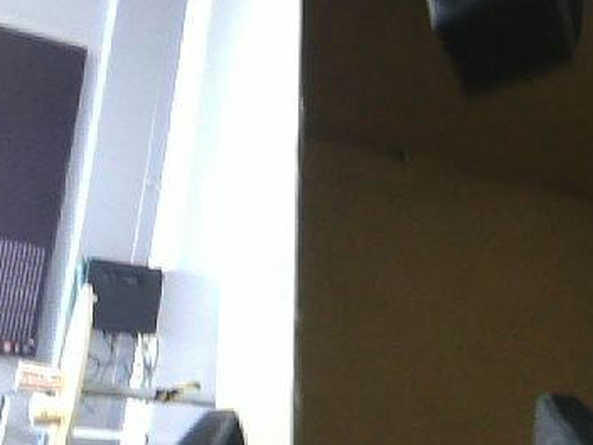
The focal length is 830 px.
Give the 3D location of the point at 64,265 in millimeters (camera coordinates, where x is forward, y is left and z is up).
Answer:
(5835, 1551, -294)

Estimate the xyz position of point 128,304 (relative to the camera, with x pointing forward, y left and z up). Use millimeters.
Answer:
(5777, 1123, -556)

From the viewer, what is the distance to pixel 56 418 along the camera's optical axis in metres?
3.296

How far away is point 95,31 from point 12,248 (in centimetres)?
162.4

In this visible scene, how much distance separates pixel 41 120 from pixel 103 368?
1732 mm

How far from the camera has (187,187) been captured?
5.772m

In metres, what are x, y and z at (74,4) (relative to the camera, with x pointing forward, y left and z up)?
(6.075, 1.525, 1.518)

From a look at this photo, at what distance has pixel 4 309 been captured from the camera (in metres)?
5.713

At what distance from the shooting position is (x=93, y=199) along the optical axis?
5932 millimetres

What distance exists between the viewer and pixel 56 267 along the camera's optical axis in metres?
5.820

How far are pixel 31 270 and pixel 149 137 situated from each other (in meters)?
1.212

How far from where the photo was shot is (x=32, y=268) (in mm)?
5787

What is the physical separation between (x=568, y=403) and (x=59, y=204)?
5991 mm

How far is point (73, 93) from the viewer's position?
5984 mm

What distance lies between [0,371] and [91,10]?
2.545 m

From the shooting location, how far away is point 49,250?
5.825 metres

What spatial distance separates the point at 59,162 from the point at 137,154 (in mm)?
512

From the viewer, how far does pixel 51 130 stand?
5.914 m
